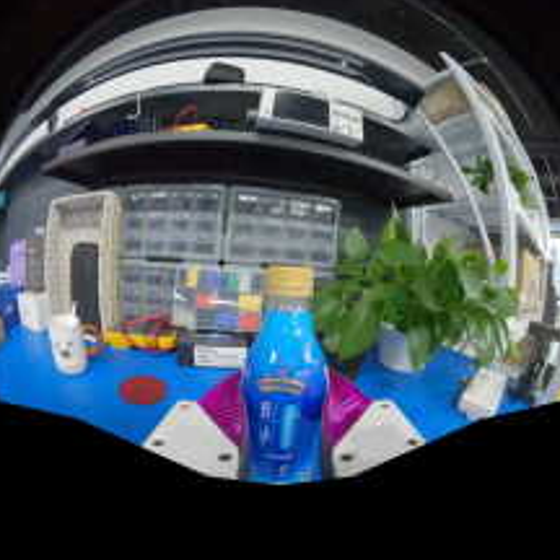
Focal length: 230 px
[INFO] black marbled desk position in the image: not in this picture
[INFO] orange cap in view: yep
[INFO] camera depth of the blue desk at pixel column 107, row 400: 8.9 inches
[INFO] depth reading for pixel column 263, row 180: 24.5 inches
